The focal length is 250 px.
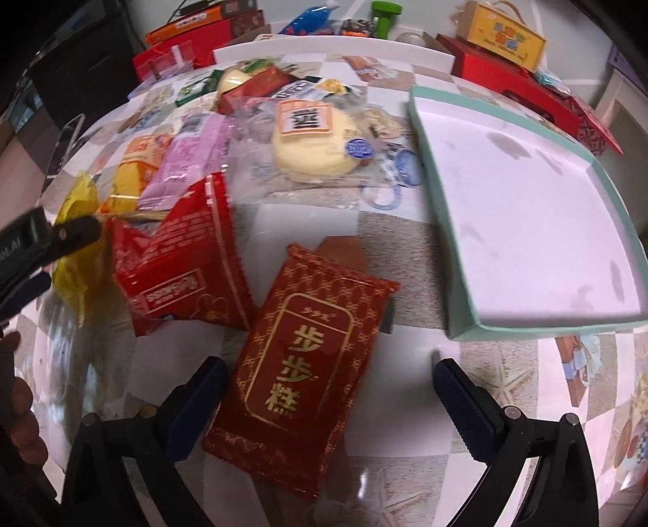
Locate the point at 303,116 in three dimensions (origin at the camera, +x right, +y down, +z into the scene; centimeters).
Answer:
(-1.3, -9.1, 11.2)

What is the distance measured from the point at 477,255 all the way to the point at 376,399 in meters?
0.10

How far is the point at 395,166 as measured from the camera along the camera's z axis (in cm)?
15.9

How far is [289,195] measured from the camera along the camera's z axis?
14.7 cm

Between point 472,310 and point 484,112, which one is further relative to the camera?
point 484,112

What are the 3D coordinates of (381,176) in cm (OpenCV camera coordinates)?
(3.6, -7.4, 15.4)

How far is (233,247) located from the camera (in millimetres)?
104

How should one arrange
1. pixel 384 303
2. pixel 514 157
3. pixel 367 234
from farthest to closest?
pixel 514 157
pixel 367 234
pixel 384 303

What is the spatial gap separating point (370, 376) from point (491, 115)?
27.6 centimetres

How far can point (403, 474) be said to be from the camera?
9.0 cm

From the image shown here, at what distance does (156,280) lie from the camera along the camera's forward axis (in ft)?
0.27

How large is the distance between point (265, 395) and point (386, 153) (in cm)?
17.6

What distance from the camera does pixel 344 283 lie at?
11.1 cm

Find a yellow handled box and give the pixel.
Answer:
(504, 34)

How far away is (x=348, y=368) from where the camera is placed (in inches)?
3.96

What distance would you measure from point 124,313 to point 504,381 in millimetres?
231

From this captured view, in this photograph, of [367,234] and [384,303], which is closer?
[384,303]

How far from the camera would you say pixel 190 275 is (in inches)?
3.57
